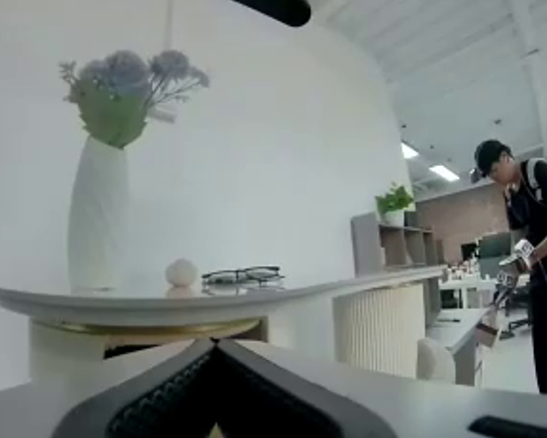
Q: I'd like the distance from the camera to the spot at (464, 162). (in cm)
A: 531.2 cm, roughly.
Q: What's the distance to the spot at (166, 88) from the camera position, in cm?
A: Close to 33.8 cm.
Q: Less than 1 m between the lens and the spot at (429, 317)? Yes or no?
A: No
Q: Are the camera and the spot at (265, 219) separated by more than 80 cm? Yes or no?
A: Yes
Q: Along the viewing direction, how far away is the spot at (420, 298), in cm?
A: The spot at (420, 298) sits about 84.9 cm away.
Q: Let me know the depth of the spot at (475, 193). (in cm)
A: That's 536.2 cm.
